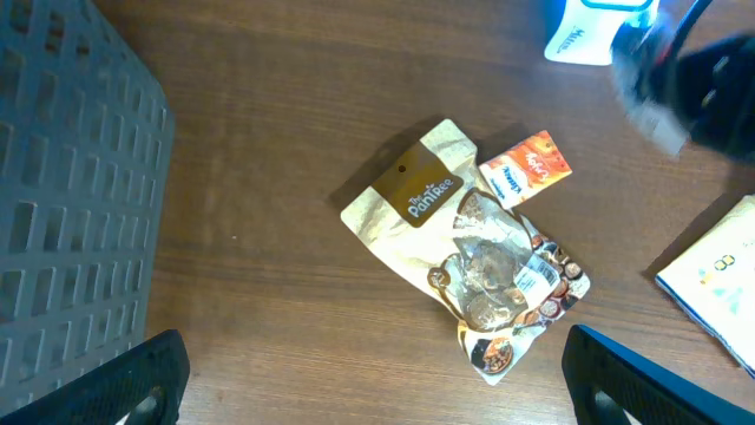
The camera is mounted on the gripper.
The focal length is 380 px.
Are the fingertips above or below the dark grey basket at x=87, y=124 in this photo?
below
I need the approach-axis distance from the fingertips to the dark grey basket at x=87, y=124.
7.2 inches
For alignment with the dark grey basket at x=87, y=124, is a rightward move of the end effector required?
no
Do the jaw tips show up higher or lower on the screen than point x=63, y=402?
higher
